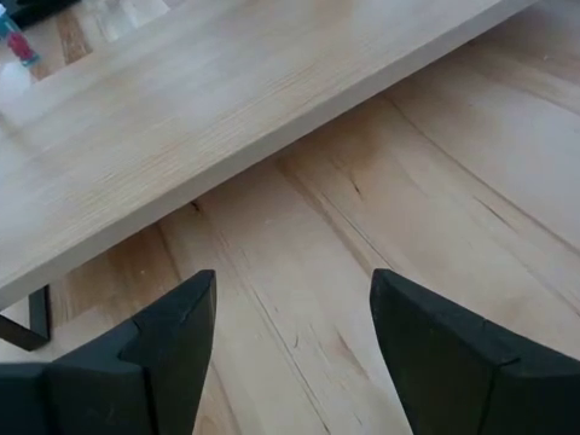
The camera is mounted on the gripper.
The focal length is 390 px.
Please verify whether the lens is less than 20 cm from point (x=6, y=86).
No.

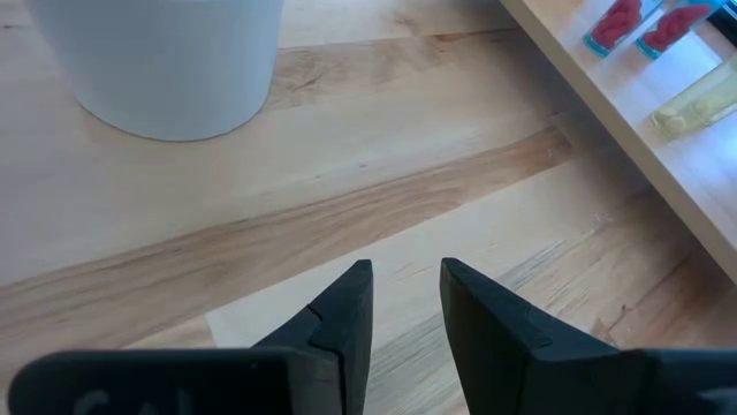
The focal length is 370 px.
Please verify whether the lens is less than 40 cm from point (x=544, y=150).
Yes.

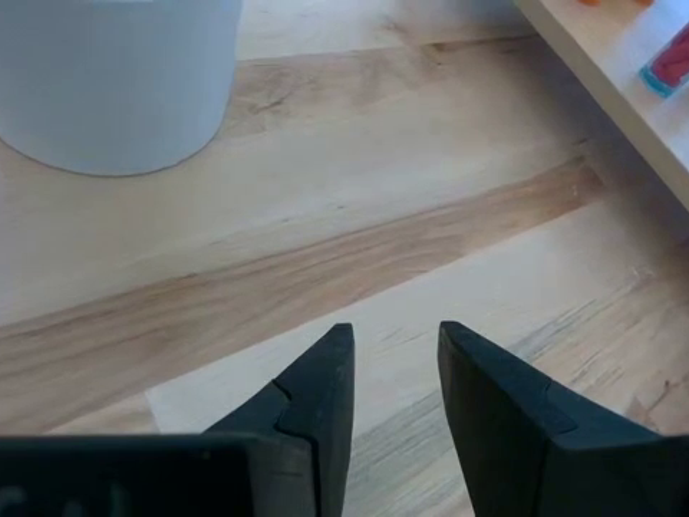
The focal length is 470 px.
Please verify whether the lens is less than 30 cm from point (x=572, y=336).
Yes.

